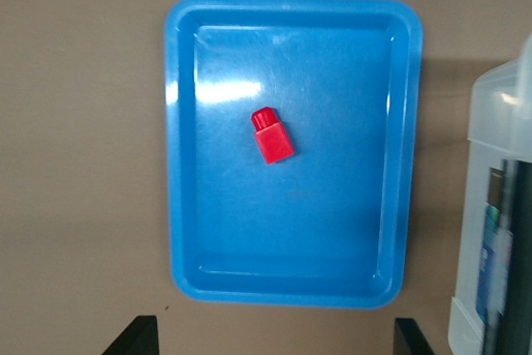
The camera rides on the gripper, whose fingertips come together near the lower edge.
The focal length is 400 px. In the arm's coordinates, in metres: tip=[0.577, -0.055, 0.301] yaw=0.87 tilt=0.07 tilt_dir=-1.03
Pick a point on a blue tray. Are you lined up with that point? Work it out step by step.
Blue tray: at (305, 229)
Spot straight below the gripper: (297, 204)
Gap right in the picture ≈ 0.009 m
Gap up in the picture ≈ -0.031 m
Picture right, in the arm's axes = (cos(yaw), sin(yaw)) = (cos(0.87), sin(0.87)) = (0.645, 0.764)
Picture up, in the arm's axes = (-sin(yaw), cos(yaw)) = (-0.764, 0.645)
Move = gap right · picture right + gap up · picture up = 0.009 · (0.645, 0.764) + (-0.031) · (-0.764, 0.645) = (0.029, -0.013) m
Target = tip + move = (0.577, -0.055) + (0.029, -0.013) = (0.606, -0.068) m
Length of the move = √(0.029² + (-0.013)²) = 0.032 m
Lined up (within 0.02 m)? 0.032 ≥ 0.02, so no
